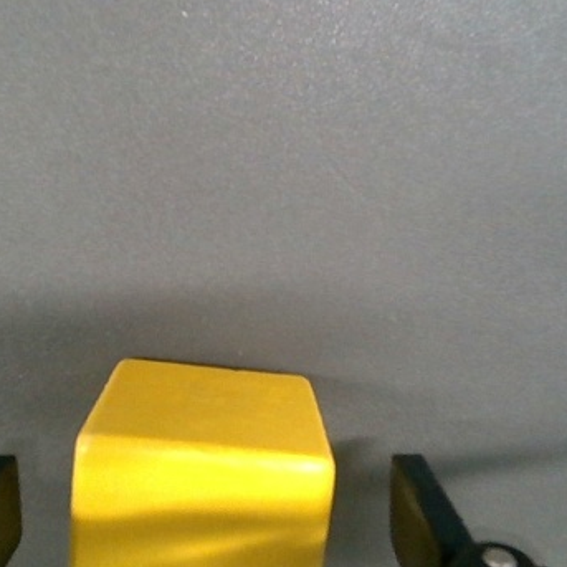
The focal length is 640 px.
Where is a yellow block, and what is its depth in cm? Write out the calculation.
Position in the image: (202, 481)
Endpoints: (71, 501), (327, 515)
Apparent span = sqrt((327 - 71)**2 + (515 - 501)**2) = 256 px
Real span ~ 4.8 cm
Distance from the camera = focal length * real span / apparent span = 640 * 4.8 / 256 = 12.0 cm
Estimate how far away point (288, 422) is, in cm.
13.6
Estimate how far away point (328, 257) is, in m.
0.16
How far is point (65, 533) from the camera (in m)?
0.17
